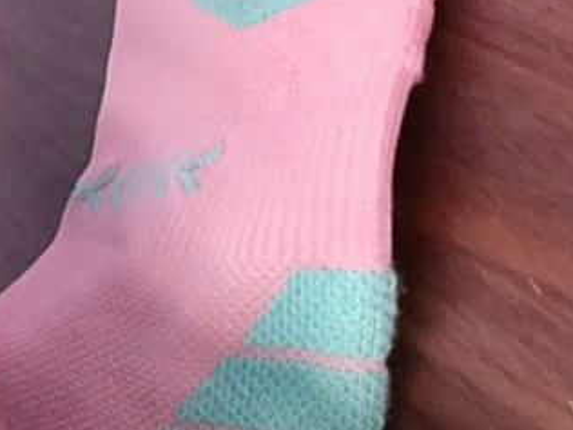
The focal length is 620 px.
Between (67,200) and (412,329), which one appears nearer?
(412,329)

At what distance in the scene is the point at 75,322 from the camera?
0.400 ft

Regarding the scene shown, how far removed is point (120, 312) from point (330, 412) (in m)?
0.048

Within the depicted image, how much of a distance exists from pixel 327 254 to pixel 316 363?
18mm

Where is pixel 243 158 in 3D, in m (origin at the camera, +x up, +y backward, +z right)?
(0.011, -0.118, -0.008)

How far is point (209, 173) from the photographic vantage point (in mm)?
121

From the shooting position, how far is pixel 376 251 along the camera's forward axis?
0.099 metres

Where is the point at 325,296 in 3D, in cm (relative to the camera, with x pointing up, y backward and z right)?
(-1.3, -10.0, 0.6)

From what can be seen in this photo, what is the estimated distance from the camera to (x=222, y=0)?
0.136 m

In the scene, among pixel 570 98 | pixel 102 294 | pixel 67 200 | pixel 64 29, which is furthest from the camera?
pixel 64 29

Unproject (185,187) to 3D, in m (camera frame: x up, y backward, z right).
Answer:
(0.006, -0.124, -0.020)

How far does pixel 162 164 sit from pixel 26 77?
97 mm

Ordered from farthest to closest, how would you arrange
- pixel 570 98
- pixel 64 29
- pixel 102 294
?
pixel 64 29 > pixel 102 294 > pixel 570 98

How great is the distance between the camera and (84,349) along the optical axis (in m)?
0.118

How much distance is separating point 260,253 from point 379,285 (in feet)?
0.074

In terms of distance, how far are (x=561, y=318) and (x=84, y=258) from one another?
99mm

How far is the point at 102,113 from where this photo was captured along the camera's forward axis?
0.149 metres

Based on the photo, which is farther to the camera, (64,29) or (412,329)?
(64,29)

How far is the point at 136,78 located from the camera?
0.144 m

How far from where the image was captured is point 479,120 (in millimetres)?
104

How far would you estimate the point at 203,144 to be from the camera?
0.125 meters

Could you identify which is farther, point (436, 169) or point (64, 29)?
point (64, 29)
